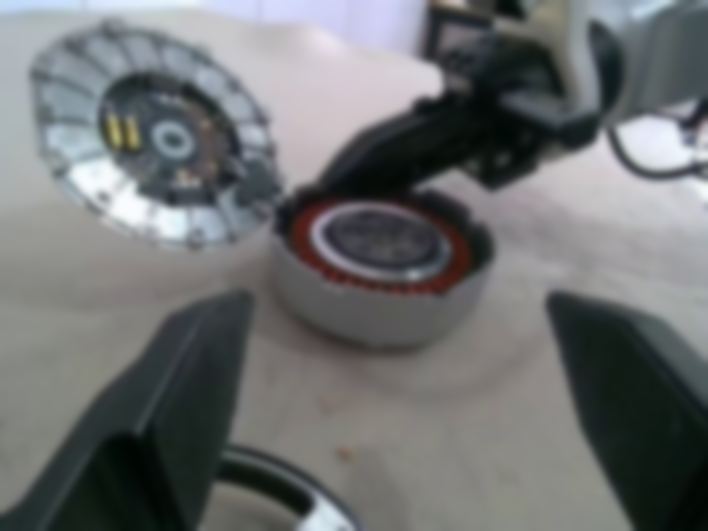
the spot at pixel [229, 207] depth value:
165 millimetres
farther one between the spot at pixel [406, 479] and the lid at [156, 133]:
the lid at [156, 133]
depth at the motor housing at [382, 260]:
164 millimetres
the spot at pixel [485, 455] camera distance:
131 millimetres
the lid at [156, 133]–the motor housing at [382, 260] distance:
93 millimetres
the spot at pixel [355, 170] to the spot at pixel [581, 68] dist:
95 millimetres
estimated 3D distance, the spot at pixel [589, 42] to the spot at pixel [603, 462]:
164 millimetres
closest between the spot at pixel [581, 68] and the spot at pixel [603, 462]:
the spot at pixel [603, 462]
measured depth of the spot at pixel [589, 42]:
171 millimetres
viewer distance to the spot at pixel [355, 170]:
186 millimetres
